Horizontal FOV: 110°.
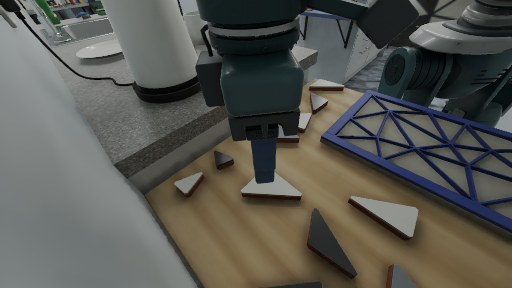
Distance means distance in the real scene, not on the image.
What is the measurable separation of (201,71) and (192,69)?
0.326 metres

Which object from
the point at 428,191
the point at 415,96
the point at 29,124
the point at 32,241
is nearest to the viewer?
the point at 32,241

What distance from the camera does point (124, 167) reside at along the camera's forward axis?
306 mm

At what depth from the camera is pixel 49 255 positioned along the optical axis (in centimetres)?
6.4

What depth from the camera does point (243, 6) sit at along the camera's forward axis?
9.1 cm

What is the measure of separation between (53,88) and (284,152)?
0.423 m

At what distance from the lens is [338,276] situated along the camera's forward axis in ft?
0.755

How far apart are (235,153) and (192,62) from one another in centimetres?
23.0

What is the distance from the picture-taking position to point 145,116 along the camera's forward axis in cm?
38.1

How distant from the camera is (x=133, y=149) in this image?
313 millimetres

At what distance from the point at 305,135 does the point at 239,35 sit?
335mm

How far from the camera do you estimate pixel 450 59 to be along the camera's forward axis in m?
0.460

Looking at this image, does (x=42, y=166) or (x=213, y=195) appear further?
(x=213, y=195)

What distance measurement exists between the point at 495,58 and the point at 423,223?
461 mm

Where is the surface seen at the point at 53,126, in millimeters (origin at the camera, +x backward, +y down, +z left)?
(-167, -16, 186)

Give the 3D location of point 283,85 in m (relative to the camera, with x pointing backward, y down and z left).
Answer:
(-0.100, -0.032, -0.015)

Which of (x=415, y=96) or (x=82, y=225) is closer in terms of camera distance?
(x=82, y=225)

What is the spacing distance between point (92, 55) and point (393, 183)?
983 mm

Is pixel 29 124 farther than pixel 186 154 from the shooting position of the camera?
No

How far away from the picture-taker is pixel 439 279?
0.223 metres

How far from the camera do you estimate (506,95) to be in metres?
0.539

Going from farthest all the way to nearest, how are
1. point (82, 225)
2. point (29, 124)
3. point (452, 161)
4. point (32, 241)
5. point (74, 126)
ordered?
point (452, 161) > point (74, 126) > point (29, 124) > point (82, 225) > point (32, 241)

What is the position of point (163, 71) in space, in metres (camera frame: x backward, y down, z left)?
(-0.377, -0.151, 0.192)
